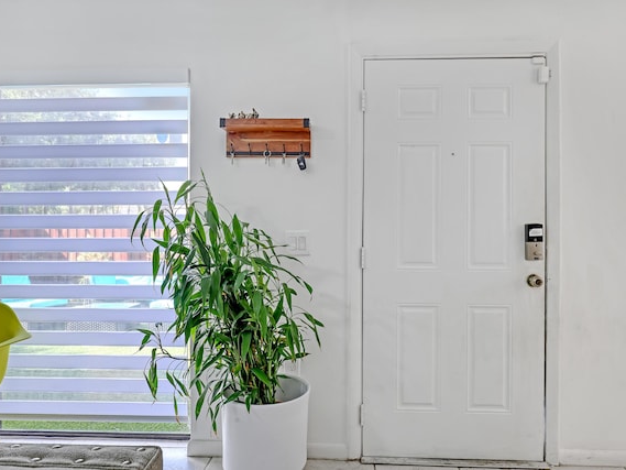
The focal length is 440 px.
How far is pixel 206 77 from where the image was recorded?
2.33 meters

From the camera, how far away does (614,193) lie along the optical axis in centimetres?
217

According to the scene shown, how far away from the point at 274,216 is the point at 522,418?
1.62m

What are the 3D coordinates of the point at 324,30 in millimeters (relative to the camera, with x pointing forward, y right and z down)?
(2277, 58, -1055)

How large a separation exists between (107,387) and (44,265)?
2.53ft

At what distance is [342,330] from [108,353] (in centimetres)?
134

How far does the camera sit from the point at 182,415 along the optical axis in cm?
248

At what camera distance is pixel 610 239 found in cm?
217

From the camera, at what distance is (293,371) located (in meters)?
2.30

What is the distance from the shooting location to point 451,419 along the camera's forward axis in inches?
87.4

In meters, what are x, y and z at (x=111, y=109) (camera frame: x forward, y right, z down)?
(2.50, -1.12, -0.70)

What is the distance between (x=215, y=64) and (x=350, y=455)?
2139 mm

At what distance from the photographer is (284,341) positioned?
200 cm

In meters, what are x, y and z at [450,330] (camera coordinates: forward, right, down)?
(2.23, 0.70, 0.49)

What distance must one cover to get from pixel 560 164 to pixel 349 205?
1.08 metres

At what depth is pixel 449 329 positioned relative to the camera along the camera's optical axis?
223 cm

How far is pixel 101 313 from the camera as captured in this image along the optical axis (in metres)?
2.51

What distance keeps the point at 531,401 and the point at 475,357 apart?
13.8 inches
